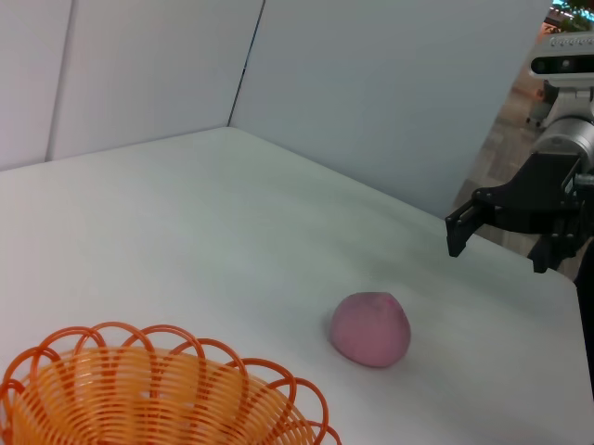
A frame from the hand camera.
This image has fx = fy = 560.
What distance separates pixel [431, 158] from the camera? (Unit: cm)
about 87.1 cm
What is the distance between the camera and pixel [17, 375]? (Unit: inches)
about 13.2 in
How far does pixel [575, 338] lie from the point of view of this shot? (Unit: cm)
about 63.4 cm
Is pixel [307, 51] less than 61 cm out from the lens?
no
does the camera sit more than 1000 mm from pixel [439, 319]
no
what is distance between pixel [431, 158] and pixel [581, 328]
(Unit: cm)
about 32.7 cm
